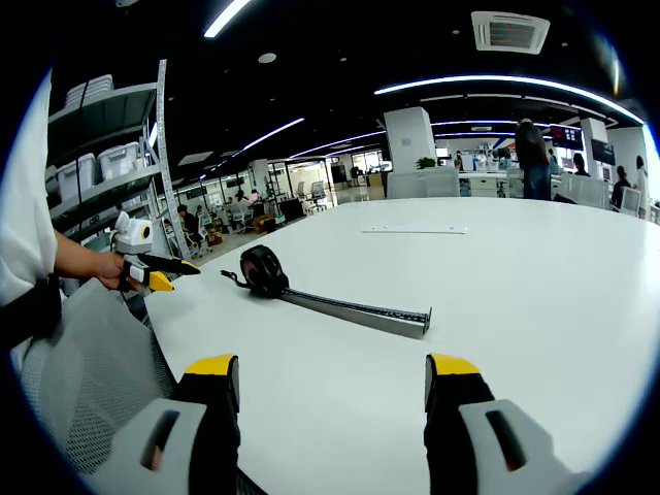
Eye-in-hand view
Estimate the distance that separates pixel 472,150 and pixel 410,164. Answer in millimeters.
They're about 2376 mm apart.
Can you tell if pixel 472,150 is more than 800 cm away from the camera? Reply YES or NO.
NO
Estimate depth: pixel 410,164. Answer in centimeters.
Approximately 469.2 cm.
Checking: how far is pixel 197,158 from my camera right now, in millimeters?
The camera is 4246 mm from pixel 197,158.
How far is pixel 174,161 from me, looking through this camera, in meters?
Roughly 3.789 m.
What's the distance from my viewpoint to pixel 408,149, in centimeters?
About 459.3 cm.
